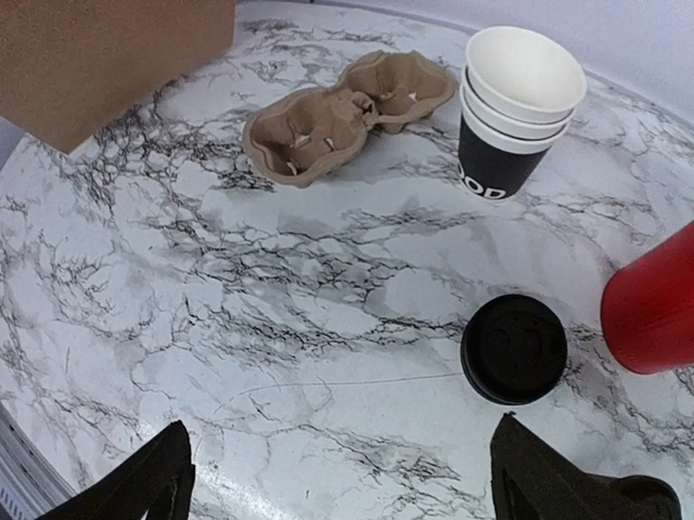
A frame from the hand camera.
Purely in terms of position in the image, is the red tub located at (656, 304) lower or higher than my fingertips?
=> Higher.
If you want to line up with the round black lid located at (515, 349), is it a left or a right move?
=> Right.
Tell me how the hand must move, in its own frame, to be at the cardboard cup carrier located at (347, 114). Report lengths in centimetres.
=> Right: 1.0 cm, up: 6.2 cm and forward: 29.6 cm.
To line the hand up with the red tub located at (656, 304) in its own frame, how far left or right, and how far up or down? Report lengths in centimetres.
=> Right: 22.7 cm and down: 3.0 cm.
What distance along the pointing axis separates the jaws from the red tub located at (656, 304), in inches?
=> About 4.0 in.
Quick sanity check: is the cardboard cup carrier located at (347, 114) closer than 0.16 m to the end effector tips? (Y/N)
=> N.
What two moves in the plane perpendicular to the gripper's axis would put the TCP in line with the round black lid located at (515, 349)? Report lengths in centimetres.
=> Right: 13.2 cm and down: 8.5 cm.
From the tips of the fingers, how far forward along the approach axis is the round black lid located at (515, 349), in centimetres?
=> About 13.5 cm.
